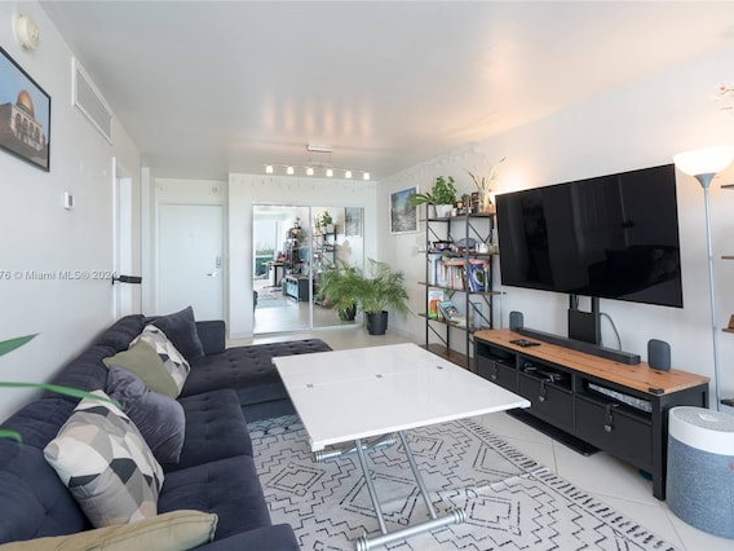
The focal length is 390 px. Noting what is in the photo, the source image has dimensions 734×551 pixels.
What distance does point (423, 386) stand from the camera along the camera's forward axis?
205 centimetres

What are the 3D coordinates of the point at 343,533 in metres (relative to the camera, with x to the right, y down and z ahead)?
(-0.11, 1.19, 1.81)

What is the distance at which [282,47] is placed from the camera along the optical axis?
89.3 inches

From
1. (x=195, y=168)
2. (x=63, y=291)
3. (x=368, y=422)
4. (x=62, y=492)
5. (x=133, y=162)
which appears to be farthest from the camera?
(x=195, y=168)

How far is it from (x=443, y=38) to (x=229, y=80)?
4.77 feet

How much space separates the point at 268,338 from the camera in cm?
585

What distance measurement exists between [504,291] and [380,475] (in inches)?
90.3

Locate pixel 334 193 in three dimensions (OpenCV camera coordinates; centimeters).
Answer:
(-54, -133, 636)

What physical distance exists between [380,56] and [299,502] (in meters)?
2.56

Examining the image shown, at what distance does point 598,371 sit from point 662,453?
492 mm

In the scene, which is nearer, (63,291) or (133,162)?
(63,291)

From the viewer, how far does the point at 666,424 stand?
205 cm

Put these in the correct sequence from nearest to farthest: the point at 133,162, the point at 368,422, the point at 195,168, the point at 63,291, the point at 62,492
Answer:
the point at 62,492 < the point at 368,422 < the point at 63,291 < the point at 133,162 < the point at 195,168

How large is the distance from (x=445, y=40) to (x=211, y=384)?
2.55m

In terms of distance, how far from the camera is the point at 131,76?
2.62m

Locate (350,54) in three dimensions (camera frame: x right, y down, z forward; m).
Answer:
(-0.10, -1.32, 2.36)

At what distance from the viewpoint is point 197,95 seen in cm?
290

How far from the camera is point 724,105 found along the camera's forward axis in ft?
7.41

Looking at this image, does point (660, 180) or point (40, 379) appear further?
point (660, 180)

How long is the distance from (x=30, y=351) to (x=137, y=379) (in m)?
0.45

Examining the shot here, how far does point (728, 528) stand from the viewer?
1773 mm

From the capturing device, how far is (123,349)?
232 centimetres

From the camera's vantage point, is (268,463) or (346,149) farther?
(346,149)
